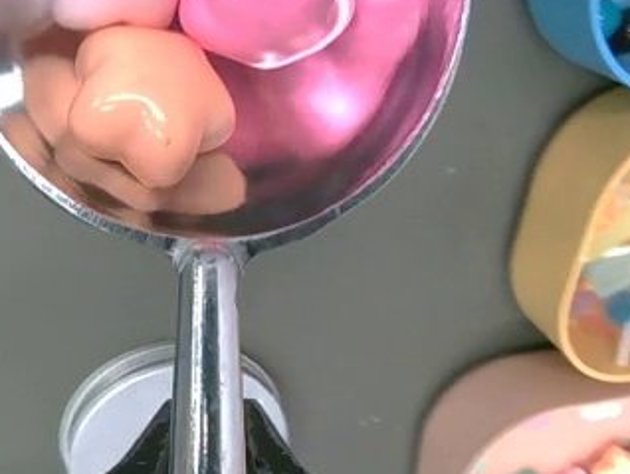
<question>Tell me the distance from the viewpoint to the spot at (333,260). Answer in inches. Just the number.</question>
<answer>11.1</answer>
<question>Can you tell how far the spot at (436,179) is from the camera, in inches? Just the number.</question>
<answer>11.1</answer>
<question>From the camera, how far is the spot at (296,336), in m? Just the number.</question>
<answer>0.292</answer>
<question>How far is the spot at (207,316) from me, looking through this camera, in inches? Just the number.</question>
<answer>3.6</answer>
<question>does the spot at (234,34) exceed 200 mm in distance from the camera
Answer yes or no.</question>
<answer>No.</answer>
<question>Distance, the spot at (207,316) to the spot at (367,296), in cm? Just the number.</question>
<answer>20.6</answer>
